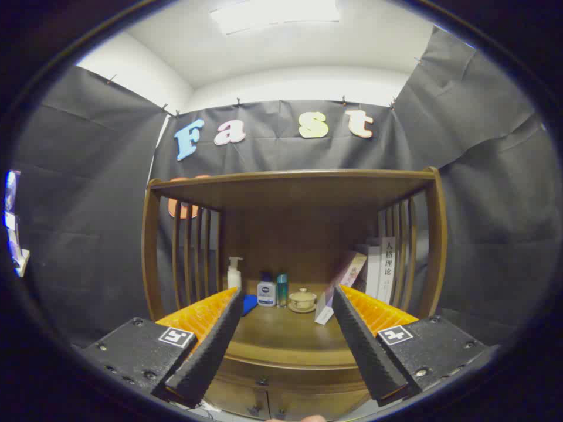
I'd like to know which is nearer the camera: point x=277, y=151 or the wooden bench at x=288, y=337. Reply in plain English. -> It looks like the wooden bench at x=288, y=337 is nearer.
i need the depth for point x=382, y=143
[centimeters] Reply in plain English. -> Close to 102.5 centimetres.
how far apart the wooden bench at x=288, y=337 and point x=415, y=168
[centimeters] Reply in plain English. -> It comes to 115.4 centimetres.
